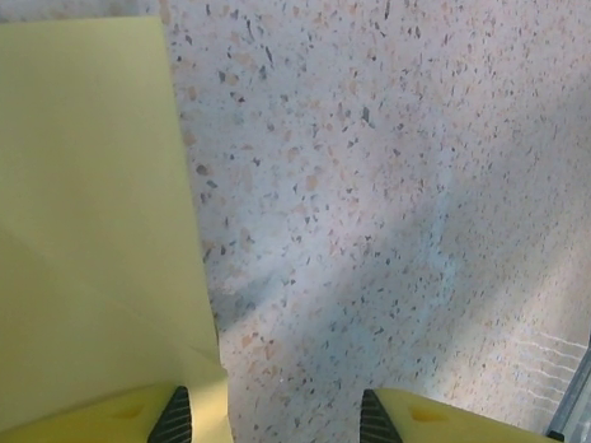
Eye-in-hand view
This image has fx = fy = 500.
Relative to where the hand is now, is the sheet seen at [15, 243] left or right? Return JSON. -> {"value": "left"}
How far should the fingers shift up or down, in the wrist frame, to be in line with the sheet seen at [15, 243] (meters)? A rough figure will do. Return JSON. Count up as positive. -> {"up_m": 0.04}
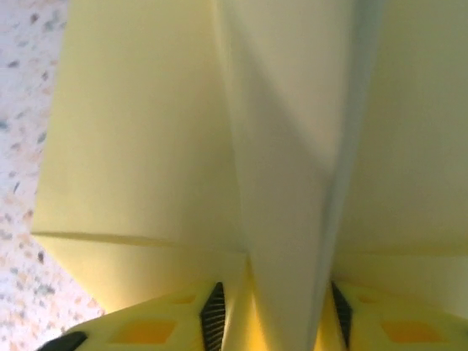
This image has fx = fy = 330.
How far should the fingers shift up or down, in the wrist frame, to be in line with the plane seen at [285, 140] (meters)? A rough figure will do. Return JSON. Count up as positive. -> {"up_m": 0.04}
